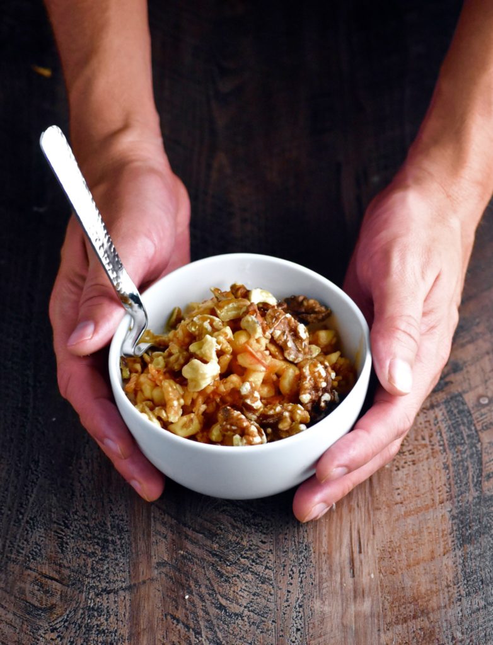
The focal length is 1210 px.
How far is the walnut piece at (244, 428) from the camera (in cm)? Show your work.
Edge pixels: (219, 429), (262, 430)
Physical span ~ 2.1 cm
Apparent span = sqrt((262 - 219)**2 + (430 - 429)**2) = 43 px
Distance from the camera = focal length * physical span / apparent span = 1210 * 2.1 / 43 = 59.1 cm
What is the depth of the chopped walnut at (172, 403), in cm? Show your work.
Edge pixels: (168, 379), (176, 422)
Physical span ~ 2.2 cm
Apparent span = sqrt((176 - 168)**2 + (422 - 379)**2) = 44 px
Distance from the camera = focal length * physical span / apparent span = 1210 * 2.2 / 44 = 60.5 cm
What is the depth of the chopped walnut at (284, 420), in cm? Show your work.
Edge pixels: (258, 417), (310, 417)
Physical span ~ 2.5 cm
Apparent span = 310 - 258 = 52 px
Distance from the camera = focal length * physical span / apparent span = 1210 * 2.5 / 52 = 58.2 cm
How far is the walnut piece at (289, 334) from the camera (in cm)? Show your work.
Edge pixels: (270, 307), (306, 356)
Physical span ~ 3.1 cm
Apparent span = sqrt((306 - 270)**2 + (356 - 307)**2) = 61 px
Distance from the camera = focal length * physical span / apparent span = 1210 * 3.1 / 61 = 61.5 cm
